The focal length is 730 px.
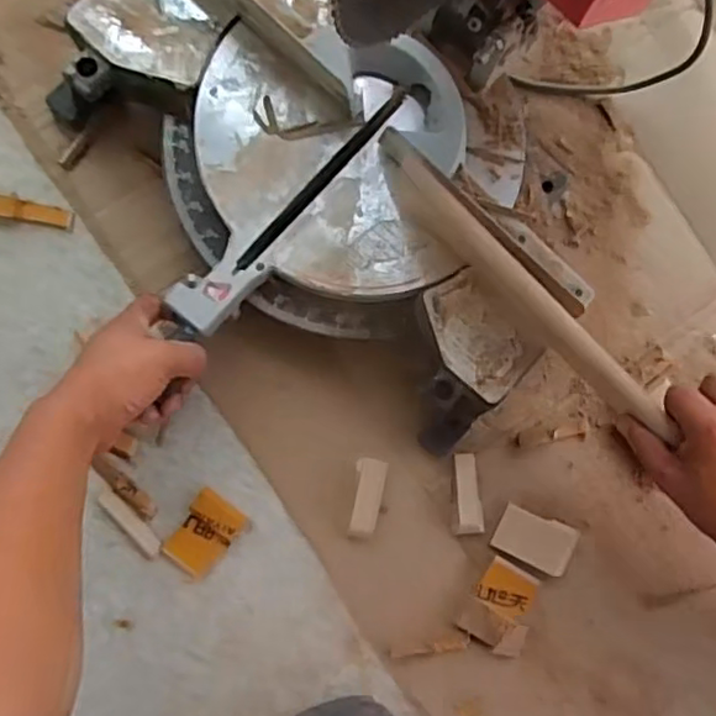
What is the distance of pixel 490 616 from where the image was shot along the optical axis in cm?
61.6

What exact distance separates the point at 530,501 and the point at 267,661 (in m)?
0.267

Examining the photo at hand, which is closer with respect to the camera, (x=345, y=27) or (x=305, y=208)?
(x=345, y=27)

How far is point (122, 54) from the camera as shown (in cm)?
59.2

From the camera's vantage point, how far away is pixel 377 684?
618mm

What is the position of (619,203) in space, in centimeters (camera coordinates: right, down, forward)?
(24.7, -14.6, 66.6)

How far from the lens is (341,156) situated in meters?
0.590

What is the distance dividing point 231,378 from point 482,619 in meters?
0.300

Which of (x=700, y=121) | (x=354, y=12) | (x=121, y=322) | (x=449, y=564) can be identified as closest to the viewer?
(x=354, y=12)

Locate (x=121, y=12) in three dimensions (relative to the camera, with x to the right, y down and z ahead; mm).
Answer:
(-173, -258, 597)

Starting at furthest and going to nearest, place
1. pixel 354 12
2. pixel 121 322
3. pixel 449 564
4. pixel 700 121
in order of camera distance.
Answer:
1. pixel 700 121
2. pixel 449 564
3. pixel 121 322
4. pixel 354 12

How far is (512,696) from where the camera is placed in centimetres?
60.9

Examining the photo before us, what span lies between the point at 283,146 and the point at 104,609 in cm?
40.2

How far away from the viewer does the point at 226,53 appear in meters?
0.597

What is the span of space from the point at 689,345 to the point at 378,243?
30.8cm

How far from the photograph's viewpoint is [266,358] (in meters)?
0.638

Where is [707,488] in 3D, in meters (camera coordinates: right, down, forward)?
(0.239, 0.088, 0.464)

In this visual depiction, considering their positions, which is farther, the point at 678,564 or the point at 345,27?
the point at 678,564

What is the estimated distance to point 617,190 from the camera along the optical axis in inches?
26.33

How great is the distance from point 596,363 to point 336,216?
0.760 ft

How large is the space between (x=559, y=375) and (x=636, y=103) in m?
0.293

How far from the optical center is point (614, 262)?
0.661 metres
